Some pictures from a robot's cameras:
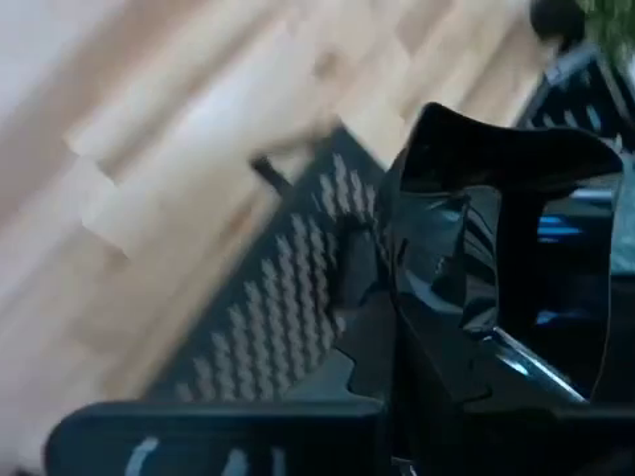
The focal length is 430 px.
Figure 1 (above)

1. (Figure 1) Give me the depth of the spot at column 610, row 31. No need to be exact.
roughly 49 cm
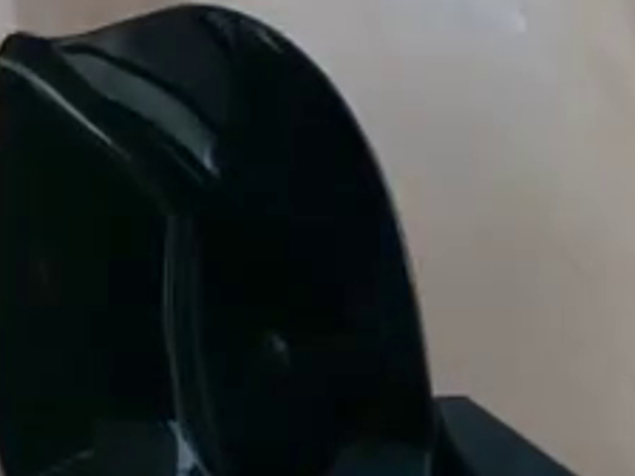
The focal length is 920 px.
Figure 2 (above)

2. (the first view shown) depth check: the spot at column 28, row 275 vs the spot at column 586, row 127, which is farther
the spot at column 586, row 127
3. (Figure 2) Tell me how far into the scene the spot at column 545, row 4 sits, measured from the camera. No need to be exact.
roughly 16 cm
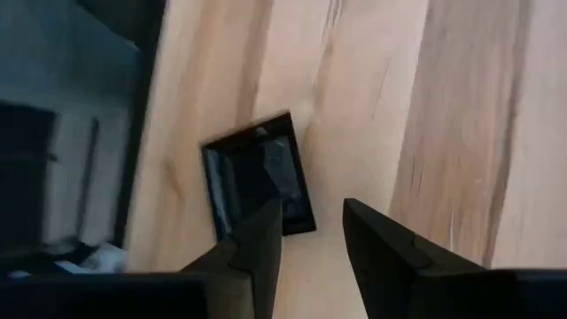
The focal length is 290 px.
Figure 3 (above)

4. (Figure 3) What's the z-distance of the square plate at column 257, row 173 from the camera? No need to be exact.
roughly 17 cm
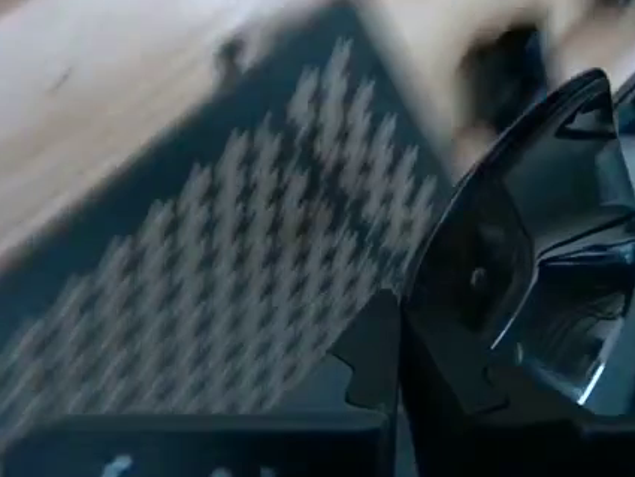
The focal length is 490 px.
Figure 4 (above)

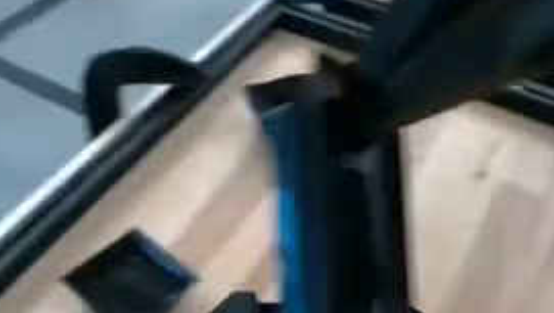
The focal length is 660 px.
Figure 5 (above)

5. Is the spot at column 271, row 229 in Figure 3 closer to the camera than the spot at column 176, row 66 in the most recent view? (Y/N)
Y
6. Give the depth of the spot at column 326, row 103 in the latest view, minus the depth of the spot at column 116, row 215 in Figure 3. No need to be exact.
-9 cm
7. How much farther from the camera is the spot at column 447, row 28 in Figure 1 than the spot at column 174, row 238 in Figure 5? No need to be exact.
7 cm
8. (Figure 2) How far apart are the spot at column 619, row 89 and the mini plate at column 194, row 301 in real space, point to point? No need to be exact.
roughly 8 cm
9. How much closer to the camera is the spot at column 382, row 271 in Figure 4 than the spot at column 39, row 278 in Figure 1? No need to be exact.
14 cm
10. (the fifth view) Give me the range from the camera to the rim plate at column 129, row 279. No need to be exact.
roughly 42 cm
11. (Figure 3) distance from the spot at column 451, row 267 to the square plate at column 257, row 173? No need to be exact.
roughly 12 cm
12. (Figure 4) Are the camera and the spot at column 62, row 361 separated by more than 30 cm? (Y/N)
N
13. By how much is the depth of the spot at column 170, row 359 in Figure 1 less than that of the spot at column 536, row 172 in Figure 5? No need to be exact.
29 cm
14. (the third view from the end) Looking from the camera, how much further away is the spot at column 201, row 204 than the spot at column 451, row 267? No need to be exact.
roughly 14 cm
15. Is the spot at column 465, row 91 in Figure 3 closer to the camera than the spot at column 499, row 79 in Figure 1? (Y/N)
Y
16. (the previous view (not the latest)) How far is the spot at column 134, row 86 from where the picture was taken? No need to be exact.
roughly 28 cm
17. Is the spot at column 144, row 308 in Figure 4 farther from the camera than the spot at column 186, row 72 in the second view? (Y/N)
Y
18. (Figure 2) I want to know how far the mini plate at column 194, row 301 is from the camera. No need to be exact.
roughly 13 cm
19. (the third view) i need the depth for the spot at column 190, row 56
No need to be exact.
roughly 21 cm
